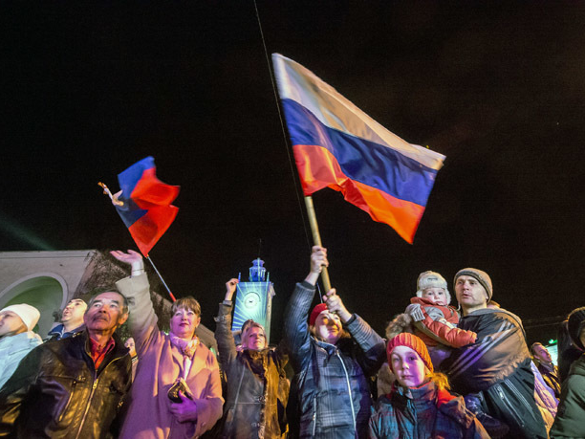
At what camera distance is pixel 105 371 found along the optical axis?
3.10m

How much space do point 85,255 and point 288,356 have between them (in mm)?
20550

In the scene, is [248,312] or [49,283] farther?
[248,312]

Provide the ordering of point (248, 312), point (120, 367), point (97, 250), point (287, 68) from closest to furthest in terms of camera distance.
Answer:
point (120, 367) → point (287, 68) → point (97, 250) → point (248, 312)

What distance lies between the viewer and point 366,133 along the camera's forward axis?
174 inches

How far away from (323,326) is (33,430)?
2447 mm

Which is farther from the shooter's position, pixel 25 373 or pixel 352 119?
pixel 352 119

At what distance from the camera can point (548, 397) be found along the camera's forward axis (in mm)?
4455

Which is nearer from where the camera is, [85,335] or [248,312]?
[85,335]

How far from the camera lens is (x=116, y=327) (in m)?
3.43

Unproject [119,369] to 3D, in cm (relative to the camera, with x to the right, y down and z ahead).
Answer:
(-153, 132, 322)

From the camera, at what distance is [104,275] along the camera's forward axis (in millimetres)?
20292

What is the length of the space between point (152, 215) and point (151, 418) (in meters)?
3.18

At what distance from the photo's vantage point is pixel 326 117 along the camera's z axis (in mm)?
4323

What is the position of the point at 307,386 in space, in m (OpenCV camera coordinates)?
(0.14, 1.53, 3.32)

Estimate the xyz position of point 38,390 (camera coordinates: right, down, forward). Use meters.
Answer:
(-1.92, 1.29, 2.77)

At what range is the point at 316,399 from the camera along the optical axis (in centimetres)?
320

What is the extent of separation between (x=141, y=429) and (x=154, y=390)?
0.30 m

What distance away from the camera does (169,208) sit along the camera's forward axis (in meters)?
5.59

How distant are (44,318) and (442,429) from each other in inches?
930

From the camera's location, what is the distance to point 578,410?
9.26 ft

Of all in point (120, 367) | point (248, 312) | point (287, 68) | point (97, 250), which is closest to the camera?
point (120, 367)

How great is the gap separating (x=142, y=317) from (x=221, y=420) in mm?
1280
